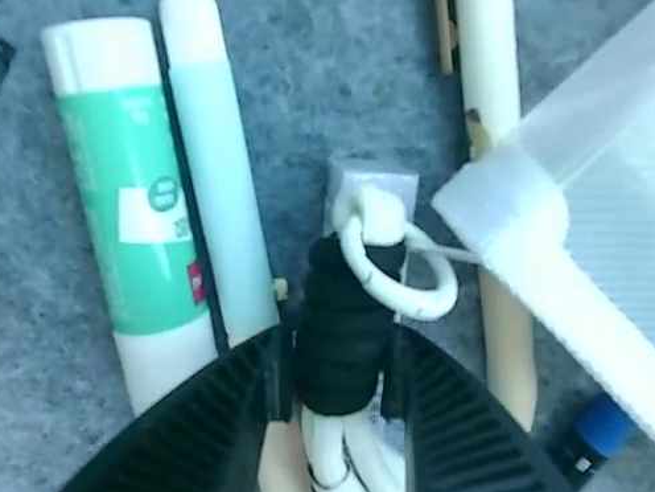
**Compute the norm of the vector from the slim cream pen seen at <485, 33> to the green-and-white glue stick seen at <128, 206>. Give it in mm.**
73 mm.

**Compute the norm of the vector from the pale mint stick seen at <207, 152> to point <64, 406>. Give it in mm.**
74 mm.

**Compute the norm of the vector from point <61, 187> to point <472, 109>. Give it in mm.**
87 mm.

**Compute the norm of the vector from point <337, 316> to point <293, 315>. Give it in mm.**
27 mm.

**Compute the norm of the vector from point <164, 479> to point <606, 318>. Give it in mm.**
72 mm.

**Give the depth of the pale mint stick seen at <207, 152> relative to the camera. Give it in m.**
0.116 m.

